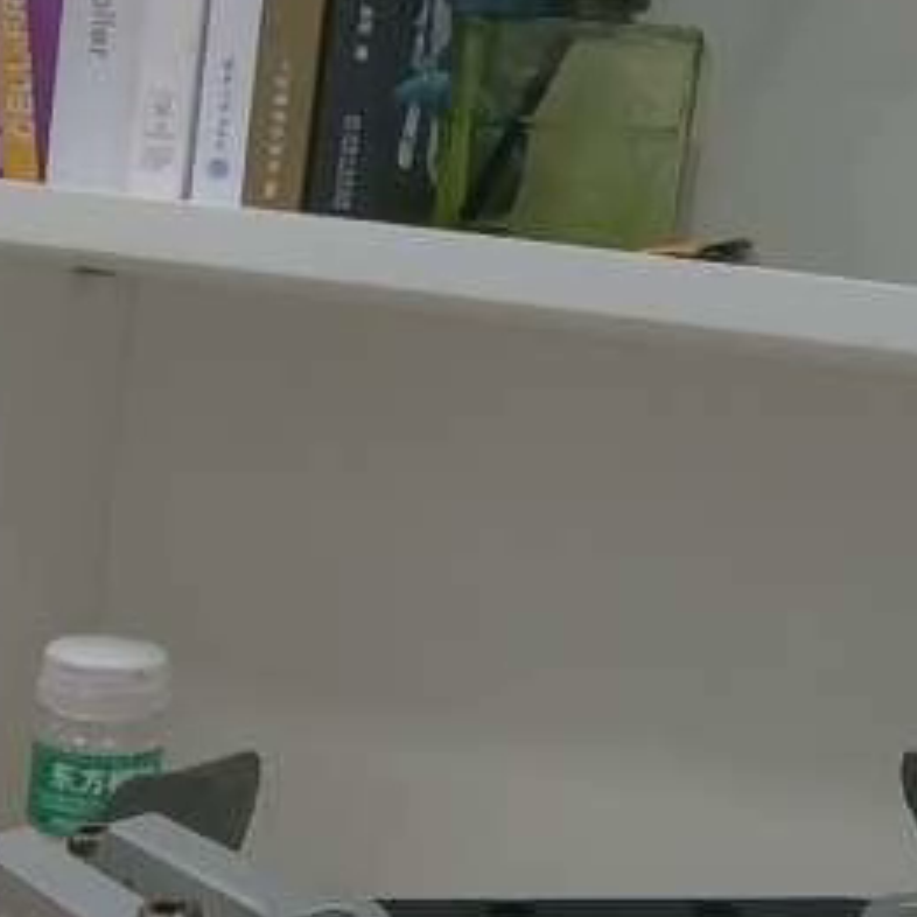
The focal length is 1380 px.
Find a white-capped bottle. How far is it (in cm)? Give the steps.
Pixel: (96, 733)
Opposite edges: (31, 730), (164, 744)
Apparent size = √((164 - 31)² + (744 - 730)²) = 134 px
Real size ≈ 4.1 cm
Depth = focal length · real size / apparent size = 1380 · 4.1 / 134 = 42.2 cm
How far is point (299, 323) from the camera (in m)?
0.637
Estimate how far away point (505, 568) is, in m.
0.628
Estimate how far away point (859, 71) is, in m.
0.597
